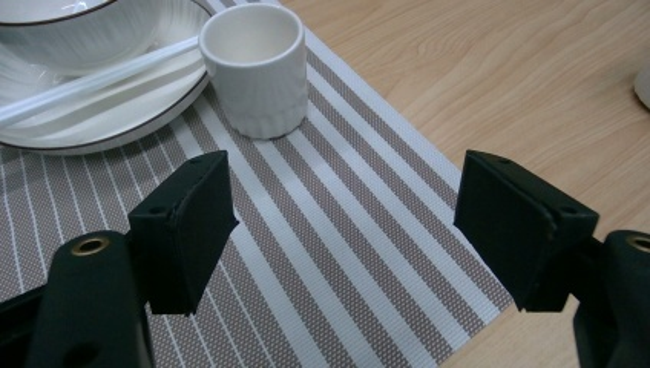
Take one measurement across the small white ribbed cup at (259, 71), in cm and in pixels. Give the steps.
Physical size ~ 5.9 cm
Edge pixels: (207, 71), (305, 71)
Size in the image = 305 - 207 = 98 px
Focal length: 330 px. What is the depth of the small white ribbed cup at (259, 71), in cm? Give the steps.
Distance = focal length * physical size / size in the image = 330 * 5.9 / 98 = 19.9 cm
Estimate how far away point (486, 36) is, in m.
0.304
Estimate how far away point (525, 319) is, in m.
0.176
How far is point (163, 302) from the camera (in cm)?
7.7
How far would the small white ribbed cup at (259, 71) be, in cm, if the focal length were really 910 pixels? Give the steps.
Distance = focal length * physical size / size in the image = 910 * 5.9 / 98 = 54.8 cm
